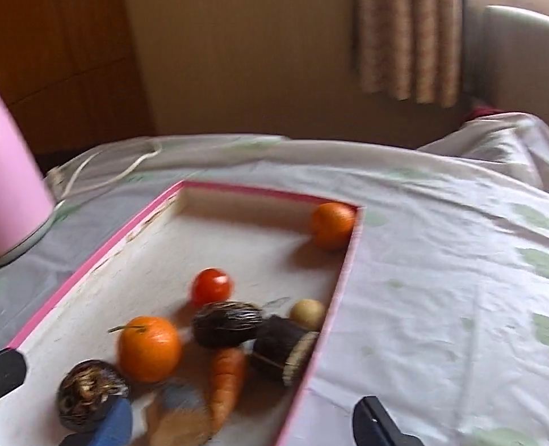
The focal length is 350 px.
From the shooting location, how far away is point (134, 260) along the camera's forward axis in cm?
29.3

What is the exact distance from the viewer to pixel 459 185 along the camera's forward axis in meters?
0.391

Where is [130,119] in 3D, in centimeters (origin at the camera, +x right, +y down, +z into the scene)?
(-67.7, -54.0, 156.7)

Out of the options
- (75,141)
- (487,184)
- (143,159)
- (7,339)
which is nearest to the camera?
(7,339)

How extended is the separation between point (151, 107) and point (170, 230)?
1573mm

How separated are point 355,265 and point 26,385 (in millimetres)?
270

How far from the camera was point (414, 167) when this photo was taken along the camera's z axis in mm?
420

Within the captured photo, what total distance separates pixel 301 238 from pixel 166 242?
0.405ft

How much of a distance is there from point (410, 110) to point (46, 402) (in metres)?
1.221

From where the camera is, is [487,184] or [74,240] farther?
[487,184]

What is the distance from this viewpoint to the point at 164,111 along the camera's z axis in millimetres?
1660

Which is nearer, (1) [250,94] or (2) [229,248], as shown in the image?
(2) [229,248]

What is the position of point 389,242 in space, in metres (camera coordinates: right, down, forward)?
(0.104, 0.014, 0.306)

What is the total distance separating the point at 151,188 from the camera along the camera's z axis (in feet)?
1.390

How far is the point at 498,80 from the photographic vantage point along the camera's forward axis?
787 millimetres

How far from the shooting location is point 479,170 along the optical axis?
0.416 meters

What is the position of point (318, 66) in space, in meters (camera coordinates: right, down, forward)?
(0.172, -0.595, 1.216)

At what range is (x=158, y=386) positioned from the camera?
0.183 meters

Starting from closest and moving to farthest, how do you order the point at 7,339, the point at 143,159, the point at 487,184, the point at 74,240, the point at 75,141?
the point at 7,339 → the point at 74,240 → the point at 487,184 → the point at 143,159 → the point at 75,141

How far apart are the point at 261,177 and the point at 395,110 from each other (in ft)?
2.971

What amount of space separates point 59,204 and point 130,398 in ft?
1.233

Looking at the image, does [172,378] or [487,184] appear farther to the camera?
[487,184]

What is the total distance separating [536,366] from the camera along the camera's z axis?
0.183 meters
